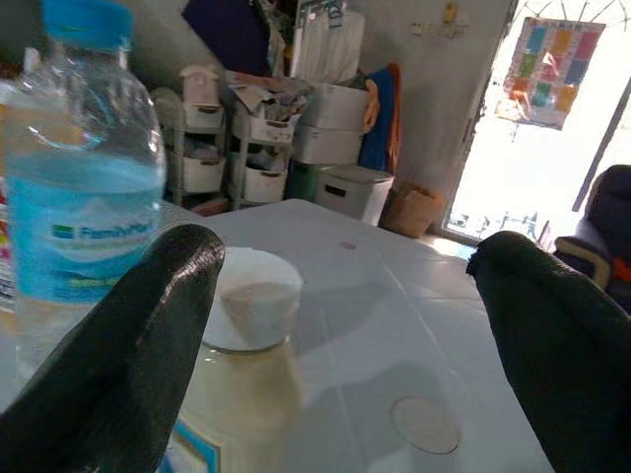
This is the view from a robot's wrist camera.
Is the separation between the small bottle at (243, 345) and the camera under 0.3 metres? Yes
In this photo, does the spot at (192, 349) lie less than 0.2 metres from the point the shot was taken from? Yes
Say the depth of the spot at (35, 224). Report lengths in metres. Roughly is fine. 0.15
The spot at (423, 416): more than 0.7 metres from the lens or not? No
